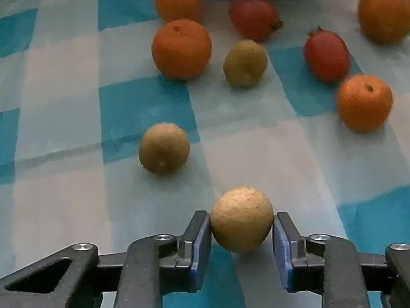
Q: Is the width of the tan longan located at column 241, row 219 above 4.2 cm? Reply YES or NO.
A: NO
